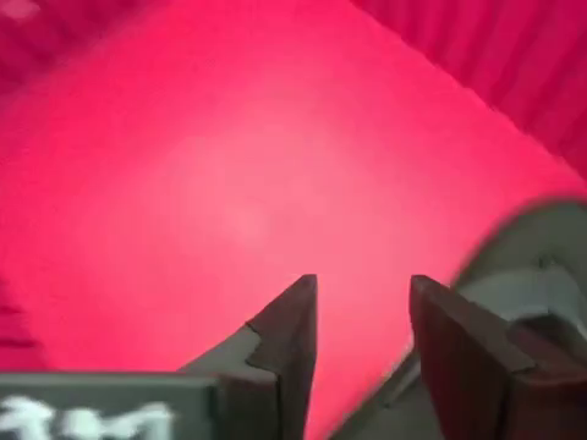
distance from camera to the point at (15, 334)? 28.3cm
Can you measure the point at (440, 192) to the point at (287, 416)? 26.6cm
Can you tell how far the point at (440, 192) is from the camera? 29.9cm
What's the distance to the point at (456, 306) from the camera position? 8.1cm
